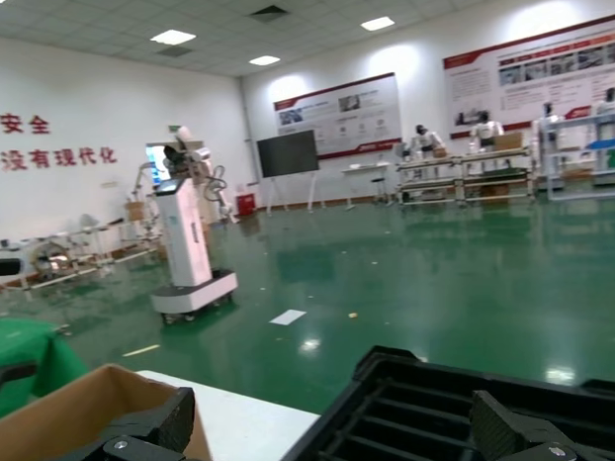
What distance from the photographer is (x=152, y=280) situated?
4841 millimetres

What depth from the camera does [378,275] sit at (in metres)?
3.68

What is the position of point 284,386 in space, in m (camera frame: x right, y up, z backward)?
(-0.124, -0.835, -2.066)

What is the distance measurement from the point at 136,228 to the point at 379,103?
5.08 meters

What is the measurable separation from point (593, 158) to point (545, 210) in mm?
1436

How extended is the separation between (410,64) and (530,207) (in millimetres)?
3508

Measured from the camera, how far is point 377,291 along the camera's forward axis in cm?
327.5

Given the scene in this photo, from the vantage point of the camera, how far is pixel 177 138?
133.67 inches

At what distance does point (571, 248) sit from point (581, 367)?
2129mm

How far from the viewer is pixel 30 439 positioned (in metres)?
0.58

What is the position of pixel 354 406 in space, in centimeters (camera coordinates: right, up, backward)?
(6.3, -23.6, -51.8)

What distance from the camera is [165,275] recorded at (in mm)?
4972

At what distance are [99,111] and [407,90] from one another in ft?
18.34

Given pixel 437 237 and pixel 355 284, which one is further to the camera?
pixel 437 237

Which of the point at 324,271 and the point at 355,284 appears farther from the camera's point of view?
the point at 324,271

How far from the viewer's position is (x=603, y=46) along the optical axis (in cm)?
586.4

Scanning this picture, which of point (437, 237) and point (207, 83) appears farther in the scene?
point (207, 83)

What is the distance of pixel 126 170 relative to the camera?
697.3 cm

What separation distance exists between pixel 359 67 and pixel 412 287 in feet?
19.23

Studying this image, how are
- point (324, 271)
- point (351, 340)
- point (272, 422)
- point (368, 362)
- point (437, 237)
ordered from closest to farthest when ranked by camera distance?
point (368, 362), point (272, 422), point (351, 340), point (324, 271), point (437, 237)

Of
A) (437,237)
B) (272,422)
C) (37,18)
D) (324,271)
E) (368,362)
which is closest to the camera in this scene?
(368,362)

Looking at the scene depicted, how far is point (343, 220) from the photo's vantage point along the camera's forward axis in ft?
22.24

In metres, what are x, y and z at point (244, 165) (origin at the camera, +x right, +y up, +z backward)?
(-1.499, 1.546, -9.283)
